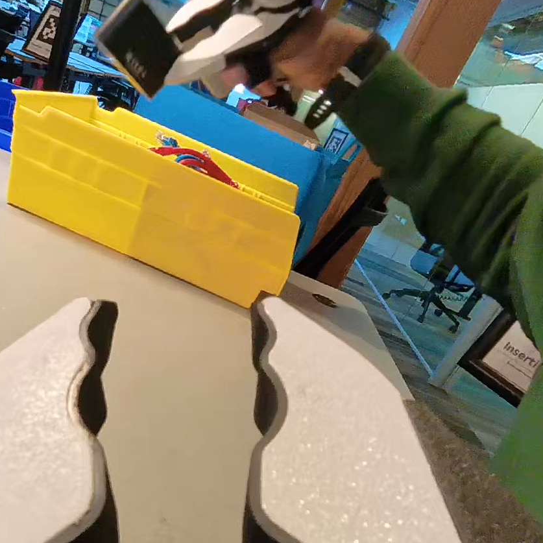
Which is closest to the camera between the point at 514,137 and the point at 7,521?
The point at 7,521 is nearer.
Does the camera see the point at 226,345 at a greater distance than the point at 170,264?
no
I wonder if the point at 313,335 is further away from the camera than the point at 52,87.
no
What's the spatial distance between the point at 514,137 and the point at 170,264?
Approximately 33.9 centimeters.
